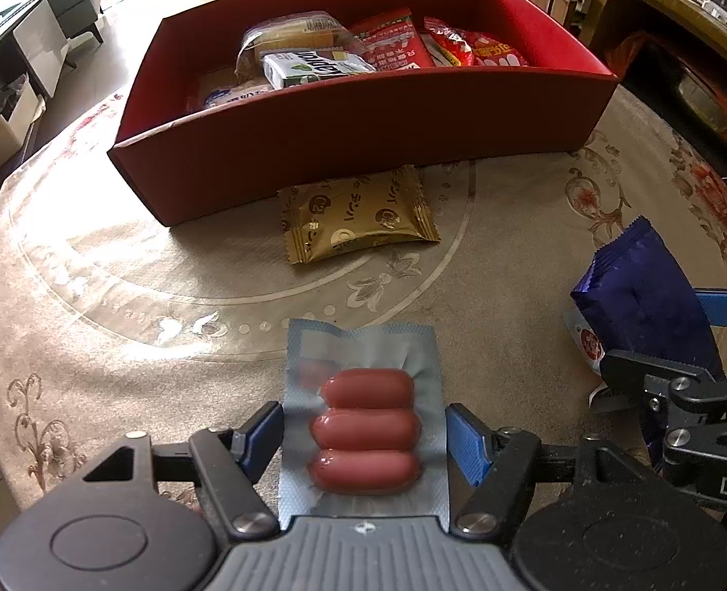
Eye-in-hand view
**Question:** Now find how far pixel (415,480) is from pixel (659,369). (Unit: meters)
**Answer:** 0.099

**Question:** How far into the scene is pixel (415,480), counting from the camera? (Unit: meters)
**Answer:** 0.132

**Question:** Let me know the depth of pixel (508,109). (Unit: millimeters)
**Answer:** 178

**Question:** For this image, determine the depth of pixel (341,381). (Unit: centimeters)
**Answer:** 14.3

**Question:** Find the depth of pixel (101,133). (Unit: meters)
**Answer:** 0.247

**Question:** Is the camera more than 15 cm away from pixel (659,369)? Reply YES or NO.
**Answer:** NO

